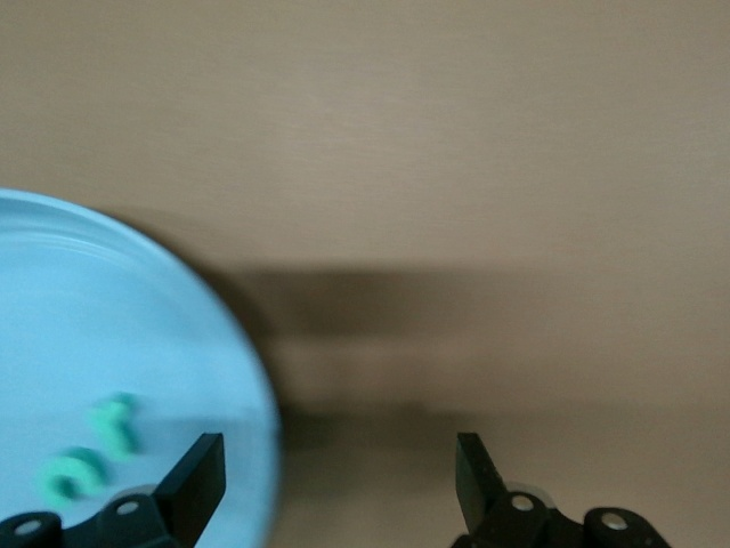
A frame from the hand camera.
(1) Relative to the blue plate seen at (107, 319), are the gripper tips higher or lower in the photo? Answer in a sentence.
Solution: In the photo, the gripper tips appear lower than the blue plate seen at (107, 319).
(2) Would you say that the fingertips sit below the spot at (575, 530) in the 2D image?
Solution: No.
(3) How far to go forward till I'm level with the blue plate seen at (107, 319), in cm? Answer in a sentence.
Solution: The forward offset of the blue plate seen at (107, 319) from the gripper's fingertips along the tool axis is 1.9 cm.
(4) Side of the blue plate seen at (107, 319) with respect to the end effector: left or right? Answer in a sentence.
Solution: Compared with the jaws, the blue plate seen at (107, 319) is off to the left.
